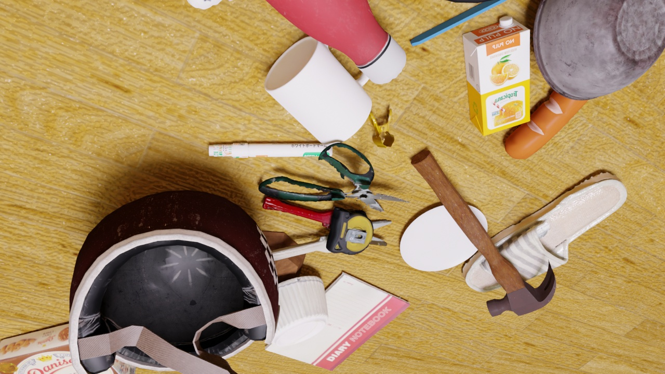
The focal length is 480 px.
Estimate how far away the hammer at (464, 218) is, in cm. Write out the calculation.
Edge pixels: (429, 151), (515, 313)
True size across the line of sight ≈ 25.9 cm
Size in pixels = √((515 - 429)² + (313 - 151)²) = 183 px
Depth = focal length · true size / size in pixels = 480 · 25.9 / 183 = 67.9 cm
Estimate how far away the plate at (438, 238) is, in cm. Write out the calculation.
Edge pixels: (404, 230), (487, 230)
True size across the line of sight ≈ 12.3 cm
Size in pixels = 487 - 404 = 83 px
Depth = focal length · true size / size in pixels = 480 · 12.3 / 83 = 71.1 cm
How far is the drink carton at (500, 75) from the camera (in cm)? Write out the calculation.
Edge pixels: (500, 17), (510, 127)
True size across the line of sight ≈ 12.7 cm
Size in pixels = √((510 - 500)² + (127 - 17)²) = 110 px
Depth = focal length · true size / size in pixels = 480 · 12.7 / 110 = 55.4 cm
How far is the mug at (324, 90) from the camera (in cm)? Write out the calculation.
Edge pixels: (282, 54), (358, 130)
True size across the line of sight ≈ 11.4 cm
Size in pixels = √((358 - 282)² + (130 - 54)²) = 107 px
Depth = focal length · true size / size in pixels = 480 · 11.4 / 107 = 51.1 cm
